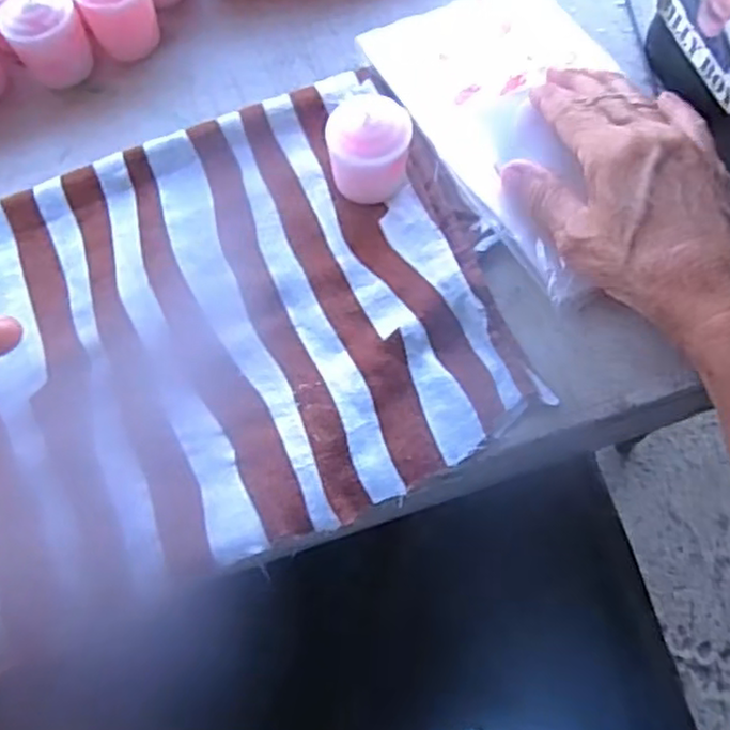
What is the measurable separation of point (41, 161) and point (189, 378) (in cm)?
15.1

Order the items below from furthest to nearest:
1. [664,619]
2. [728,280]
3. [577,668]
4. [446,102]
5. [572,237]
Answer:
1. [664,619]
2. [577,668]
3. [446,102]
4. [572,237]
5. [728,280]

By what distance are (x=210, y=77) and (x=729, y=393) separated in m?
0.300

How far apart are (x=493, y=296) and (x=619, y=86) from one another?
12.5cm

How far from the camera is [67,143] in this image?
374mm

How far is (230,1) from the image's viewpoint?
1.347 ft

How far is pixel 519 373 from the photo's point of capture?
329 millimetres

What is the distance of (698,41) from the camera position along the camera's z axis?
1.138ft

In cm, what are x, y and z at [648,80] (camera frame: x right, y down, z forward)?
(15.4, -15.5, 38.5)

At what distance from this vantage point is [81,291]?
34.0 cm

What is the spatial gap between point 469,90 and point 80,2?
20.7 cm

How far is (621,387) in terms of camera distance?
1.090ft

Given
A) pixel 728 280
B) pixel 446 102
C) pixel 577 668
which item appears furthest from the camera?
pixel 577 668

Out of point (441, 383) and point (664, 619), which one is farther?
point (664, 619)

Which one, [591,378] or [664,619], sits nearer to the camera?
[591,378]

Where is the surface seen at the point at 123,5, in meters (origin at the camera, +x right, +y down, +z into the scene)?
(-0.124, -0.183, 0.352)

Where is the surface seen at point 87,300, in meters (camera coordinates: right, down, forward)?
(-0.129, -0.030, 0.339)

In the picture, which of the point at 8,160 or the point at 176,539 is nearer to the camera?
the point at 176,539

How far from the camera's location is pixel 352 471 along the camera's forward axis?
0.317 m

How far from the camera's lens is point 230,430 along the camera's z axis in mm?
321

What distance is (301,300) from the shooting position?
33.8 centimetres

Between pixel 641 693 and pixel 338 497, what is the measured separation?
0.747 feet

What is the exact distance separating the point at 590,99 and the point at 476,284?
103 mm
